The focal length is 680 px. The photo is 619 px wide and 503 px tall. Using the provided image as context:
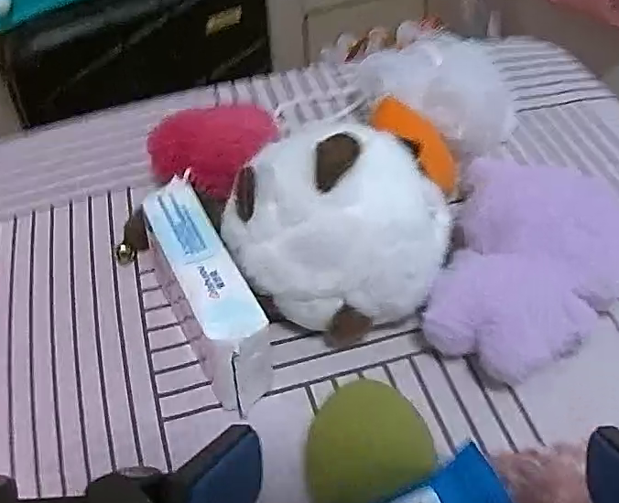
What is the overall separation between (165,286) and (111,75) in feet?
2.046

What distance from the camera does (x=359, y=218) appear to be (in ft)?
0.731

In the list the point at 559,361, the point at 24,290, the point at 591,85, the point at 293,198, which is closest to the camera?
the point at 293,198

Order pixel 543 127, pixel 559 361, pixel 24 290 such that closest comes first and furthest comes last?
pixel 559 361
pixel 24 290
pixel 543 127

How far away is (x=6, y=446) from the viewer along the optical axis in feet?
0.767

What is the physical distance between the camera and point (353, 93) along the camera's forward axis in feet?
1.246

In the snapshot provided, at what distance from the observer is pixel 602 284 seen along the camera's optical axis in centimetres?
24.0

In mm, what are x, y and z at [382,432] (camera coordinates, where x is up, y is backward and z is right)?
(-53, -194, 20)

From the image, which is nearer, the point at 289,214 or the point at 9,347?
the point at 289,214

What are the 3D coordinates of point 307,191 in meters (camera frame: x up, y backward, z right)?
(0.020, -0.224, -0.001)

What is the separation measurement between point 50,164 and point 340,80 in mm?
171

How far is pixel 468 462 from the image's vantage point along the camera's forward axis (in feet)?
0.610

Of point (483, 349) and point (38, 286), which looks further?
point (38, 286)

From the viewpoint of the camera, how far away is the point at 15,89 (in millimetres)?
786

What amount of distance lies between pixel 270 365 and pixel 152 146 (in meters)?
0.128

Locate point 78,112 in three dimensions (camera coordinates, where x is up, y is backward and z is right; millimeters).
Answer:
(175, -823, -297)

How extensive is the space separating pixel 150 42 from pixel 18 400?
0.650 m

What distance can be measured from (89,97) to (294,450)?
0.700 m

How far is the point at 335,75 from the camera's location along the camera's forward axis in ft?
1.298

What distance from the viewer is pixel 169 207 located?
25.6 cm

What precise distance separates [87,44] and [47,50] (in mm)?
50

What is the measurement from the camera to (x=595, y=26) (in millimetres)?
932
